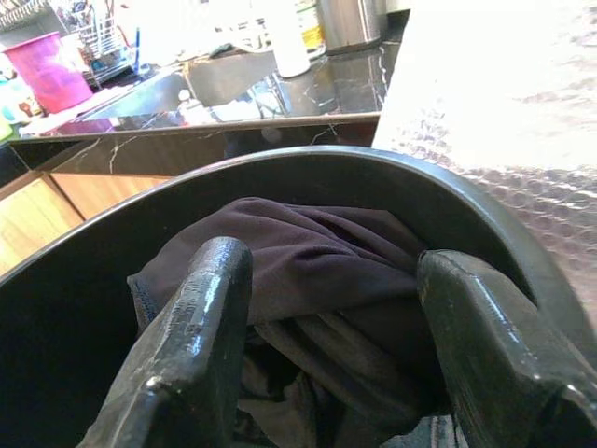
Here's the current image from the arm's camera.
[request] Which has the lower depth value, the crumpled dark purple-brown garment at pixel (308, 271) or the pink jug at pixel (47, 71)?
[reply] Pretty sure it's the crumpled dark purple-brown garment.
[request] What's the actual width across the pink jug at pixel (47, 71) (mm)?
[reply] That'd be about 137 mm.
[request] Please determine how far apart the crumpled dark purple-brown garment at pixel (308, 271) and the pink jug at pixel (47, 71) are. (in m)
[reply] Around 1.30 m.
